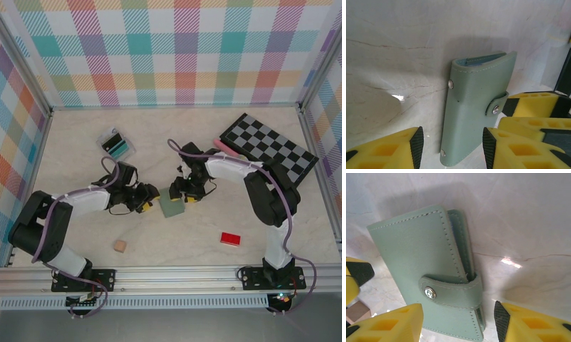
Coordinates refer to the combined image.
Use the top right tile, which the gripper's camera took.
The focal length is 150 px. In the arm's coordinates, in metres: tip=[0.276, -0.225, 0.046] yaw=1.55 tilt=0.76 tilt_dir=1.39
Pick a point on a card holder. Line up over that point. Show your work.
Card holder: pixel (475, 108)
Going straight down, the gripper lands at: (426, 111)
Offset right in the image: about 0.032 m
Offset up in the image: about -0.004 m
Image right, in the arm's axes = (cos(yaw), sin(yaw)) = (cos(1.55), sin(1.55)) = (0.021, 1.000)
Image up, in the arm's axes = (-sin(yaw), cos(yaw)) = (-1.000, 0.021)
Move = offset right * image right + offset up * image up = 0.032 * (0.021, 1.000) + (-0.004) * (-1.000, 0.021) = (0.005, 0.032) m
Goal = tip + move = (0.276, -0.225) + (0.005, 0.032) = (0.281, -0.193) m
Distance to move = sqrt(0.005^2 + 0.032^2) = 0.032 m
Lined up to begin with (within 0.02 m)? 0.032 >= 0.02, so no
